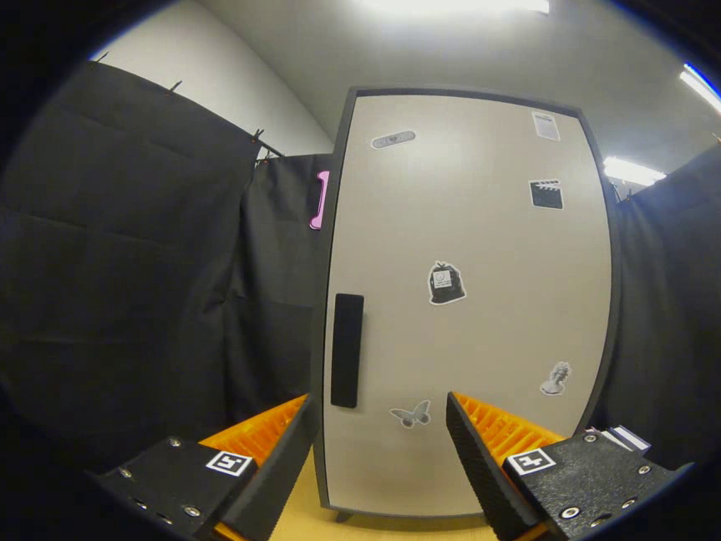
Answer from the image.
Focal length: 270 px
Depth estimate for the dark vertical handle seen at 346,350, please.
approx. 276 mm
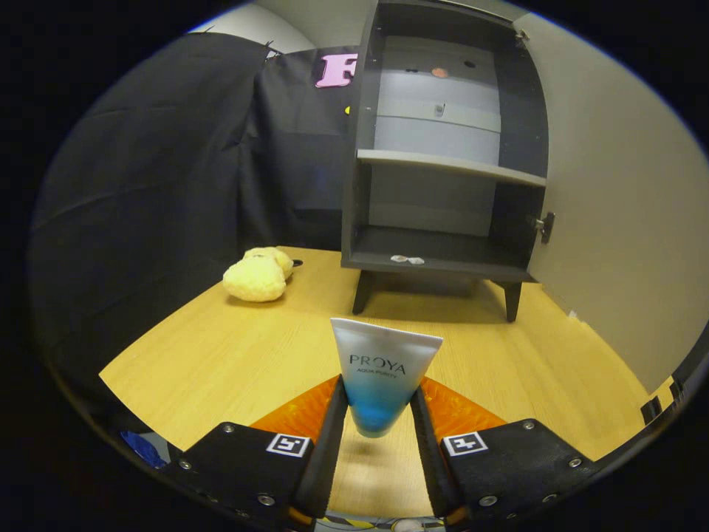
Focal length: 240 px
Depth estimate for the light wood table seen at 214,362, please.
approx. 283 mm
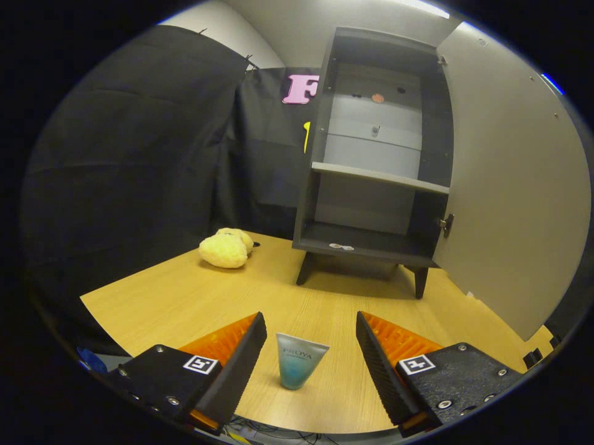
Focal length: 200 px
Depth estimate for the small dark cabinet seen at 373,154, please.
approx. 627 mm
